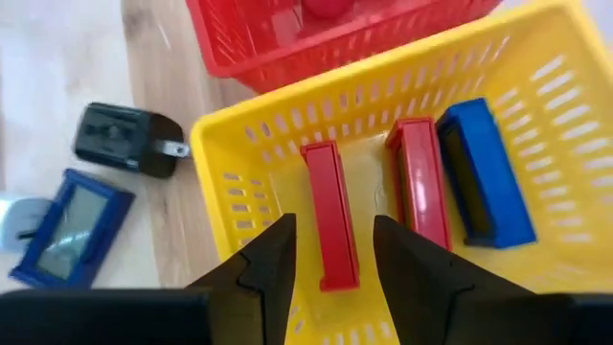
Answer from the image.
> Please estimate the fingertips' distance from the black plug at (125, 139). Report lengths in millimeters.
about 111 mm
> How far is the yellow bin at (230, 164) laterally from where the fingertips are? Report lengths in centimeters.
left by 4.3 cm
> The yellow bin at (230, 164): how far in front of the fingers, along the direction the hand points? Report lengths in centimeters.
about 2.9 cm
